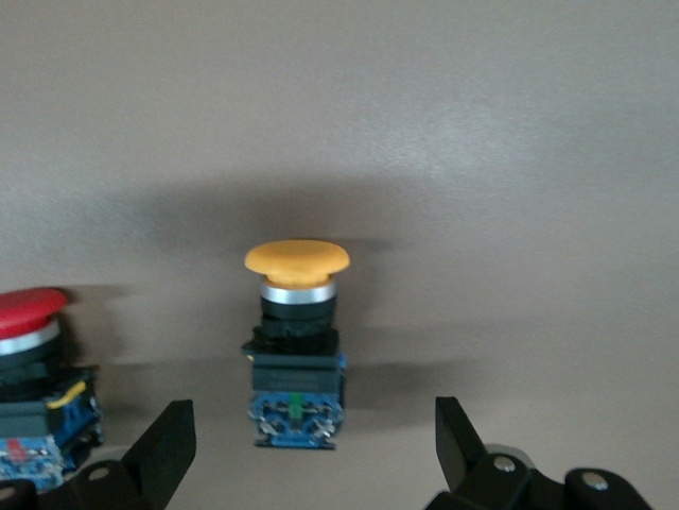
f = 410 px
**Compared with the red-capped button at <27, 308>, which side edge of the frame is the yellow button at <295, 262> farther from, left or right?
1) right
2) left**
2

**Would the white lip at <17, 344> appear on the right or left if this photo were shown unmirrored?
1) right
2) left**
2

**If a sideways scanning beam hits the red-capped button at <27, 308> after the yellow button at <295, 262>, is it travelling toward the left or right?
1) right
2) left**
2

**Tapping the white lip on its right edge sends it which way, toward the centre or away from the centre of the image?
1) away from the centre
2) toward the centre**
1

